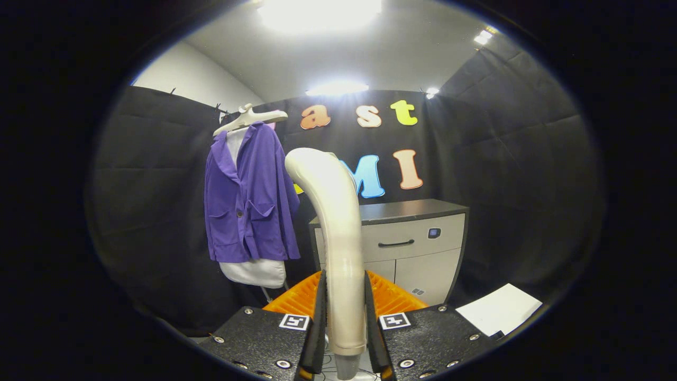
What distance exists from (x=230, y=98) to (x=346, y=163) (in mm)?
2339

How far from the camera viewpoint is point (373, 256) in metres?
0.49

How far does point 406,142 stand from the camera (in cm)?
103.0

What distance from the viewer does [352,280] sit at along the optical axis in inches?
4.18

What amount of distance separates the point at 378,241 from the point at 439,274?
0.887 ft

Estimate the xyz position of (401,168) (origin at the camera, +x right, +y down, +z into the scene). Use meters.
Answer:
(0.358, -0.205, 1.032)

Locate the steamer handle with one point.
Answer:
(333, 222)

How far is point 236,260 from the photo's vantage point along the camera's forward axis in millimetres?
506

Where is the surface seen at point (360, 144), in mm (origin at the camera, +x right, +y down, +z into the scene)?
(108, -391, 1078)

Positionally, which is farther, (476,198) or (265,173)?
(476,198)

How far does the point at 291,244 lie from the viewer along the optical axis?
21.16 inches

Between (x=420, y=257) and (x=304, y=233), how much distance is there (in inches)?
28.42

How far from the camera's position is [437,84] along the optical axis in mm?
2136

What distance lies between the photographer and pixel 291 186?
0.60m

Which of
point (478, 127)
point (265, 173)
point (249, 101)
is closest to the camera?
point (265, 173)

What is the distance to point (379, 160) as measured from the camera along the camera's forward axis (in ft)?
3.46

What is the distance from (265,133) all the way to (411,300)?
667mm

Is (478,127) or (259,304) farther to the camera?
(259,304)
